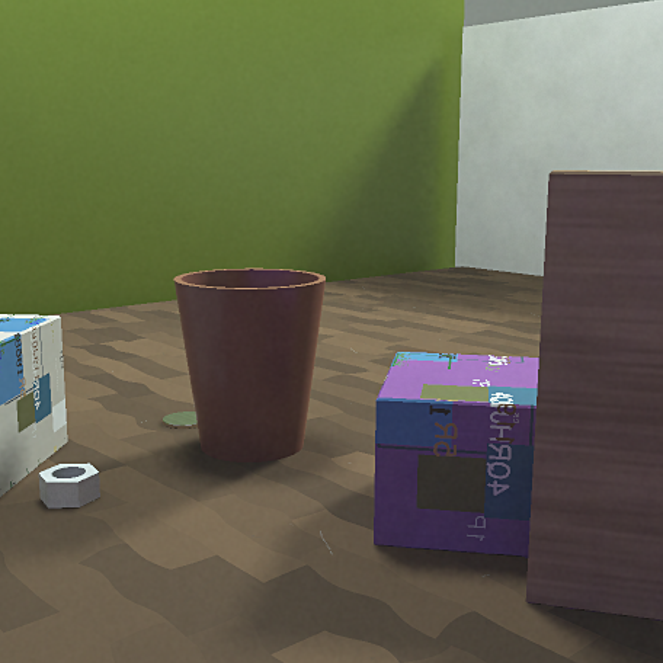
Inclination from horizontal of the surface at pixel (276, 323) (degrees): 83
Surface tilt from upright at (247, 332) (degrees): 7
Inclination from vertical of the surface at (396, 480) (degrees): 0
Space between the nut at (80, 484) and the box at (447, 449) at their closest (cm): 11
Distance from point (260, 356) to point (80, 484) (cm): 8
